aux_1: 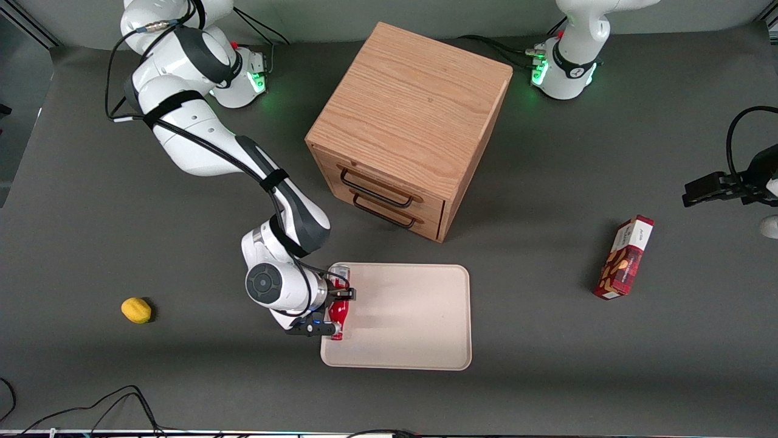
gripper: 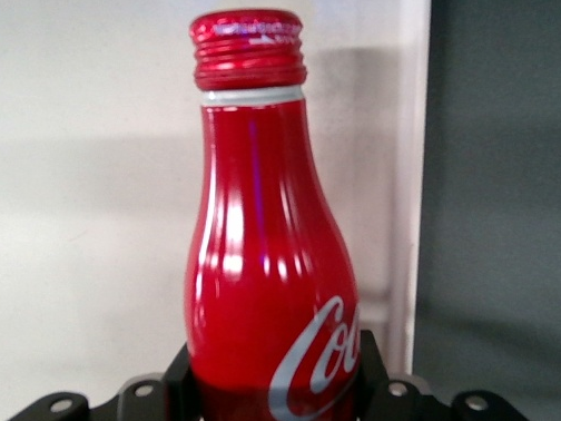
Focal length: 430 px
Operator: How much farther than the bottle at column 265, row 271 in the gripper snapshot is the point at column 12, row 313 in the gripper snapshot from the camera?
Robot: about 113mm
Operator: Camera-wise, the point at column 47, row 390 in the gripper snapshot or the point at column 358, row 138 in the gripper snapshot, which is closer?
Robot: the point at column 358, row 138 in the gripper snapshot
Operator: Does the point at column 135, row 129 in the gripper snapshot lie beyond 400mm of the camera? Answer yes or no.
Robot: no
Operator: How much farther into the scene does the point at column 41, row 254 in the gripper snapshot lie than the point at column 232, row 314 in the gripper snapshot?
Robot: about 97mm
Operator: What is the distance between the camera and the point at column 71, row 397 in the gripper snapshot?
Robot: about 109mm
